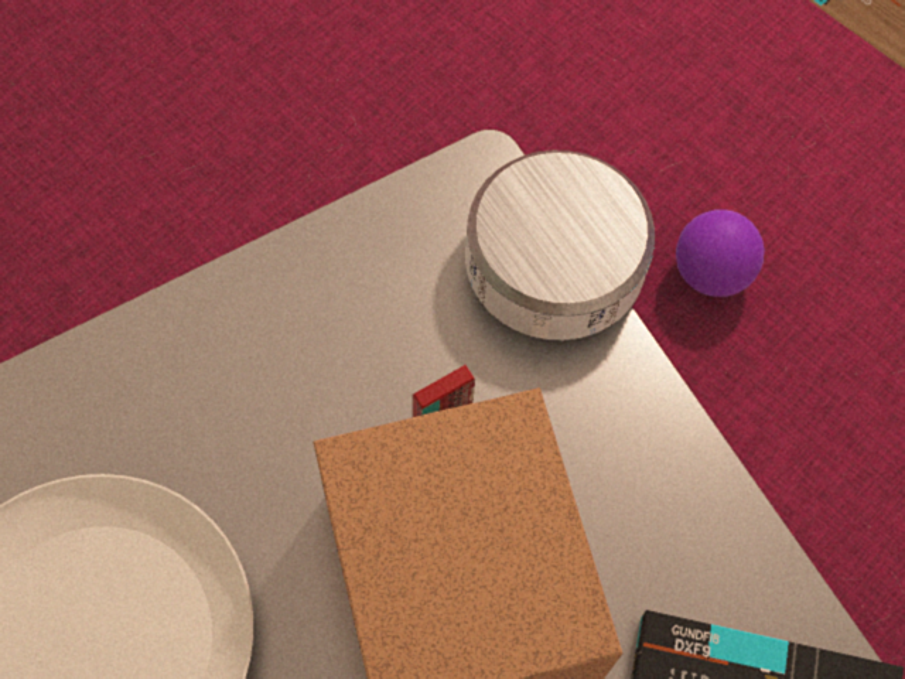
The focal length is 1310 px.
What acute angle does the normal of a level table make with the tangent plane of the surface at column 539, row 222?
approximately 90°
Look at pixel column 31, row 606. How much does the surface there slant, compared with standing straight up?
approximately 90°
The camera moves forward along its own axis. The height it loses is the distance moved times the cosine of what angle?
approximately 24°
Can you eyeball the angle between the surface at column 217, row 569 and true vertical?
approximately 57°
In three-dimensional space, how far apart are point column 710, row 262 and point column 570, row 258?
approximately 63 mm
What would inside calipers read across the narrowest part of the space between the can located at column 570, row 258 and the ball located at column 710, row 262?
approximately 12 mm
